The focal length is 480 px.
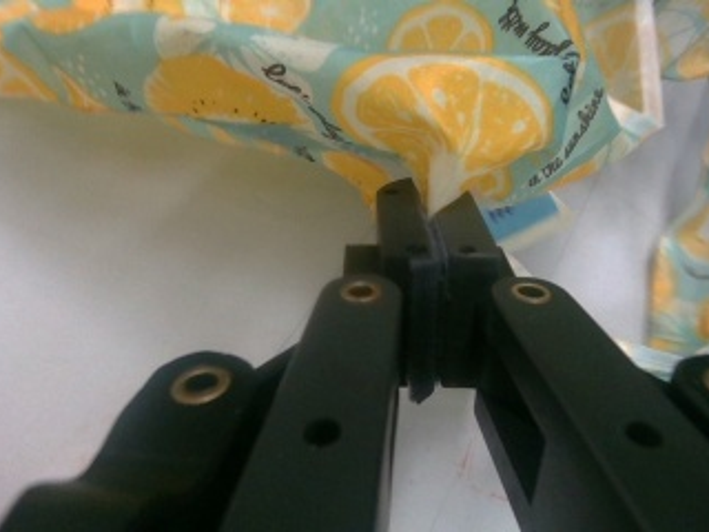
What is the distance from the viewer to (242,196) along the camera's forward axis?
0.238 meters

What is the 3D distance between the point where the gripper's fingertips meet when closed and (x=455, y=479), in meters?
0.131

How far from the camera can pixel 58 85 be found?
0.174m

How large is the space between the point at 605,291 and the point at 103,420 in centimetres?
24.9

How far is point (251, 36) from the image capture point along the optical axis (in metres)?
0.116

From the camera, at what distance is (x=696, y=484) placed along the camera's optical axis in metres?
0.045

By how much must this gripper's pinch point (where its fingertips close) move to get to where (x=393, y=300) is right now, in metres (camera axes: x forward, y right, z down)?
(-0.032, -0.011, 0.004)

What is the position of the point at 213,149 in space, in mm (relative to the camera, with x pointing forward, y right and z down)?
(245, -70, -58)

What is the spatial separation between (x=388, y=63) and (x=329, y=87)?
1.5 centimetres

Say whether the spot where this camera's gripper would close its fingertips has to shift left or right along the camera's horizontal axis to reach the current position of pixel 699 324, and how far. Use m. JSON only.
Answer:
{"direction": "right", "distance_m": 0.168}

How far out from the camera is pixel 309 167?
0.251 meters

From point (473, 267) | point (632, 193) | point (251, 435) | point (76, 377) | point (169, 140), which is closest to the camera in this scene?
point (251, 435)

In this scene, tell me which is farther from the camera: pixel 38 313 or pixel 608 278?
pixel 608 278

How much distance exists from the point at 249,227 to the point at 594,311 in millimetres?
185

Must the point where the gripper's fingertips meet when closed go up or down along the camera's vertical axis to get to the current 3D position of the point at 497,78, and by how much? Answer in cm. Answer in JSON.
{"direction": "up", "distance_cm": 4.5}

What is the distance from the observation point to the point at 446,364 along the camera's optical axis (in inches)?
3.62

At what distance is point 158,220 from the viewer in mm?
225

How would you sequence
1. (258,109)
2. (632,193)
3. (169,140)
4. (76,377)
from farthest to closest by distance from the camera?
1. (632,193)
2. (169,140)
3. (76,377)
4. (258,109)

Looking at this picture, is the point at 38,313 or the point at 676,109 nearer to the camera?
the point at 38,313

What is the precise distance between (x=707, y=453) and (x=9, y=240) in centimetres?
24.3

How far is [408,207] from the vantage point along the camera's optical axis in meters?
0.107

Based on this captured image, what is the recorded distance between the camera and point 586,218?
0.278 m

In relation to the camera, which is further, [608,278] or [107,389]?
[608,278]

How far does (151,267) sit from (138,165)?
54 mm

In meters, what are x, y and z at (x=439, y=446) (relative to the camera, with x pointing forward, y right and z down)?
(0.207, 0.037, 0.079)

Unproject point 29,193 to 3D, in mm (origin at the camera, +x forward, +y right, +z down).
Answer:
(218, -142, -31)

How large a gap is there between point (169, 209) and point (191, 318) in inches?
2.13
